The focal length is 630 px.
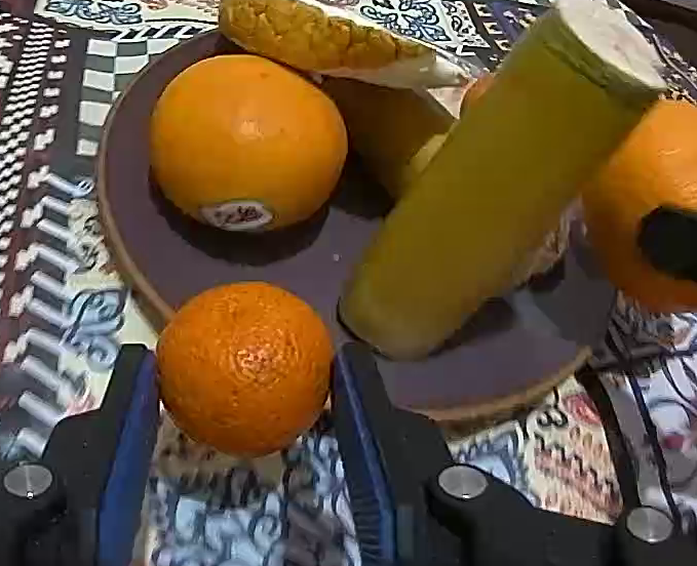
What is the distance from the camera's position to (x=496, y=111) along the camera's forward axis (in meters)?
0.142

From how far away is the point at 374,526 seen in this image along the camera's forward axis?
0.274 feet

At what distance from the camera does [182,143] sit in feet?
0.579

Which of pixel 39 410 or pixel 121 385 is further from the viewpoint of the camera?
pixel 39 410

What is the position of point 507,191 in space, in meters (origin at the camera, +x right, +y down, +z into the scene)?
(0.038, -0.021, 0.147)

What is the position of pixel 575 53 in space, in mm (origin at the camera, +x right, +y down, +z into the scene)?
(51, -48, 124)

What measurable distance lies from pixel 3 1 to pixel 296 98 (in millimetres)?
178

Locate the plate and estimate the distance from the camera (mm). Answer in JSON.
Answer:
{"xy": [136, 250], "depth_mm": 175}

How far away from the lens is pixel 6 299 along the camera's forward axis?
0.163 meters

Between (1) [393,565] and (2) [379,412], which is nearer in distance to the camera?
(1) [393,565]

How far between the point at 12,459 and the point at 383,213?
150 millimetres

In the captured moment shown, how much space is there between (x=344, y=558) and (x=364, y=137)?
137 millimetres

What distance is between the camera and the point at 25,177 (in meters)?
0.187

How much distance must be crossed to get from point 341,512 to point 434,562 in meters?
0.095

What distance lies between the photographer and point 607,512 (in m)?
0.177

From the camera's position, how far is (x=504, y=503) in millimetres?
80

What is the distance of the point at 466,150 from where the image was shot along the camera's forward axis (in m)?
0.151

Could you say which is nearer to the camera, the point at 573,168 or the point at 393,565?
the point at 393,565
